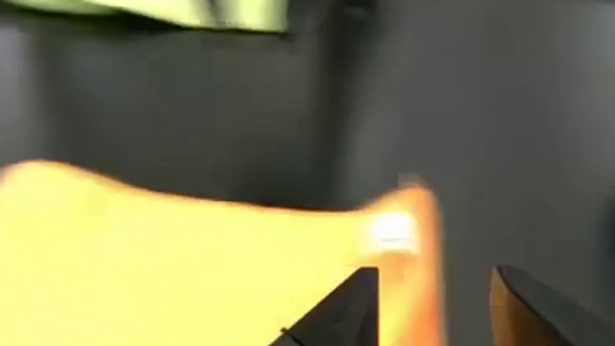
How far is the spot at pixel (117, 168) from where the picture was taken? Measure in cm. 27.5
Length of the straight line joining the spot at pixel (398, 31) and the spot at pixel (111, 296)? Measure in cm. 31.2
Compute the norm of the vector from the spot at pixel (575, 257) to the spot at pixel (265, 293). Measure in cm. 14.8
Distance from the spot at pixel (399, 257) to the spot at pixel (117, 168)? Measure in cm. 14.6
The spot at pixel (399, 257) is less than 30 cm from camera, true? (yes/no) Yes
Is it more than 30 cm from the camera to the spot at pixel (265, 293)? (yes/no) No
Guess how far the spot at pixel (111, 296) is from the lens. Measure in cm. 21.1
